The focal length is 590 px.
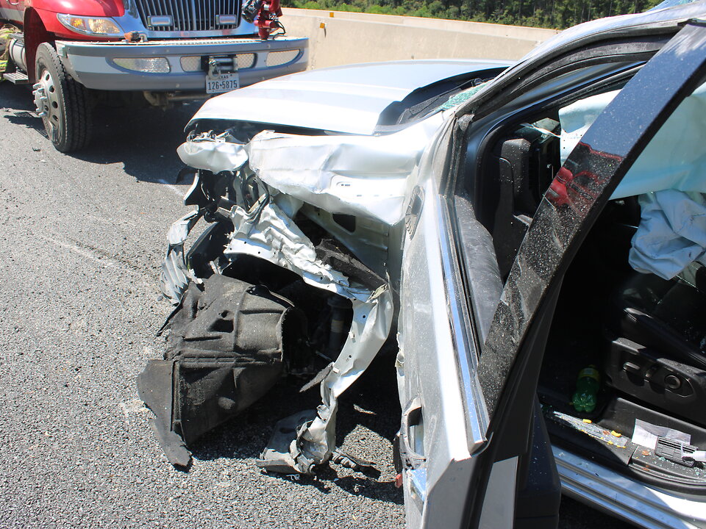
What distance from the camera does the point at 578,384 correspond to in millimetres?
2106

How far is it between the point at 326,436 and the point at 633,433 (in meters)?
1.07

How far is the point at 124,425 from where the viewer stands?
2534 mm

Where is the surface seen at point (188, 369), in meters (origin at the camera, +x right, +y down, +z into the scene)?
(-0.67, 0.43, 2.37)

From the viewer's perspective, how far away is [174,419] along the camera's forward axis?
235 cm

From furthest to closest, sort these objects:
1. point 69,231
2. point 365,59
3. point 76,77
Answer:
point 365,59
point 76,77
point 69,231

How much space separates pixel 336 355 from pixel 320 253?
19.4 inches

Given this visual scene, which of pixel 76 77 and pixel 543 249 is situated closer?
pixel 543 249

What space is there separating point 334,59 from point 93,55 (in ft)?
14.8

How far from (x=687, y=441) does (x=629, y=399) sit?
0.72 feet

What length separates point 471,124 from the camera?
1.90m

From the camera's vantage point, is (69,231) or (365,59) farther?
(365,59)

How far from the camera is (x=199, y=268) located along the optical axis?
3188mm

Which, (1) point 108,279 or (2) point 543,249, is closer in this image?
(2) point 543,249

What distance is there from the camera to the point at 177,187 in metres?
5.01

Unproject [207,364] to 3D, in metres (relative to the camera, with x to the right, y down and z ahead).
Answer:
(-0.60, 0.41, 2.39)

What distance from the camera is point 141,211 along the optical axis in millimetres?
4536

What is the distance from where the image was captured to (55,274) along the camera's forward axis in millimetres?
3670

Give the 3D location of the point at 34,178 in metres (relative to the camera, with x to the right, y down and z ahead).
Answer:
(-2.84, -0.76, 5.17)

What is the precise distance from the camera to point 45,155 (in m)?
5.76

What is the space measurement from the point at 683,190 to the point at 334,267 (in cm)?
124

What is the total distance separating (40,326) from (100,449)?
1.10m

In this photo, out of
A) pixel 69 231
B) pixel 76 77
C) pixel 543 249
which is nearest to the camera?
pixel 543 249
